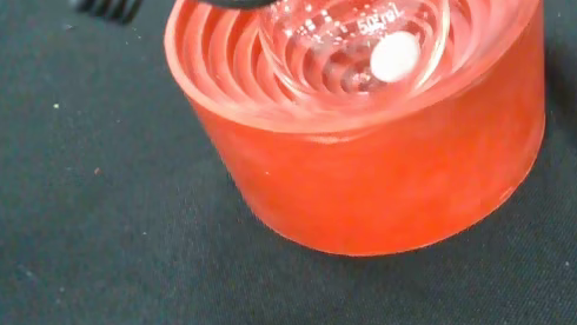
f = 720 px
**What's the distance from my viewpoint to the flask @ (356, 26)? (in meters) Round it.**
0.17 meters

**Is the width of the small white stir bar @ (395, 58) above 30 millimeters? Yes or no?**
no

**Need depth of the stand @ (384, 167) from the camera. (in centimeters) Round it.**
16 centimeters

